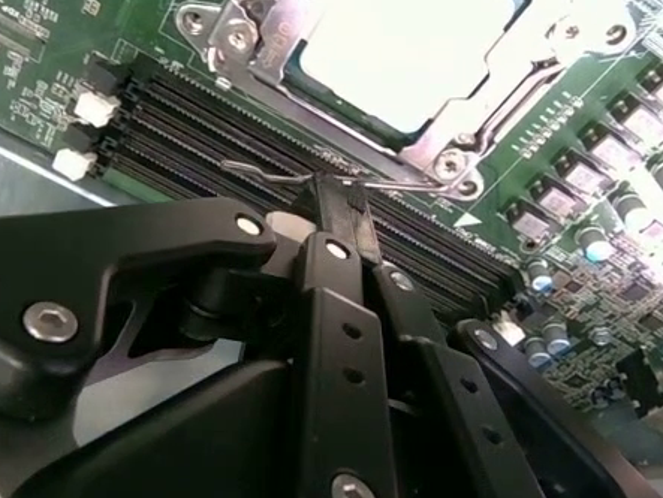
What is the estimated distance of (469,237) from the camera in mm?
198

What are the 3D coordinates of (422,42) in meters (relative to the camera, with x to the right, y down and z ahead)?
(0.023, -0.052, 0.151)

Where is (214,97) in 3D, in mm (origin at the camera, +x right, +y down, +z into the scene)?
(-34, -44, 168)

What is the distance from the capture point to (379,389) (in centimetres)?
8.4

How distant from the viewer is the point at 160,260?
0.092 meters

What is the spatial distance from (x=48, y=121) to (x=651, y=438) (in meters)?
0.234

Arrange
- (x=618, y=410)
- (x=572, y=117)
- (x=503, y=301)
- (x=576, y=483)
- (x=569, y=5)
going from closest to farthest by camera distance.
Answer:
(x=576, y=483) → (x=569, y=5) → (x=572, y=117) → (x=503, y=301) → (x=618, y=410)

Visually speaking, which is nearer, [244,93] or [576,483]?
[576,483]

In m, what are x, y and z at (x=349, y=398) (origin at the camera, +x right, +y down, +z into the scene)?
(0.002, 0.020, 0.079)

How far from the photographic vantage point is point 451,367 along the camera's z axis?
9.9 cm

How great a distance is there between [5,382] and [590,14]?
0.498 feet

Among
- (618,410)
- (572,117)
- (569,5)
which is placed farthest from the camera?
(618,410)

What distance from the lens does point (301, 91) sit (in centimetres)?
16.3

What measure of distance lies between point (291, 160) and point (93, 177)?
59mm

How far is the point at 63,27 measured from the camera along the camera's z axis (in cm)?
15.7

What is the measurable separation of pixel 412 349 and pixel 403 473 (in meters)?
0.025

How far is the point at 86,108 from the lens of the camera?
0.499 ft

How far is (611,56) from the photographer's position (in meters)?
0.160

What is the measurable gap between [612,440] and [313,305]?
191 millimetres

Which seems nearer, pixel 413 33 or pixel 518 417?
pixel 518 417

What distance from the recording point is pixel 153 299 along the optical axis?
0.100m

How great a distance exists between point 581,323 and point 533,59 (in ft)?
0.352
